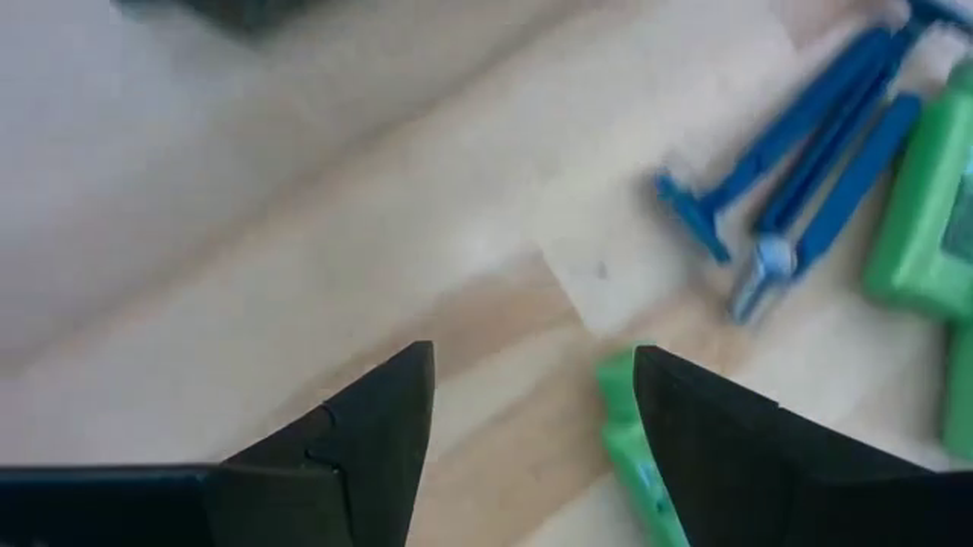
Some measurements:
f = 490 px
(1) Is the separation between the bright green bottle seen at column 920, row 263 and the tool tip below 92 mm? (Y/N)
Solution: N
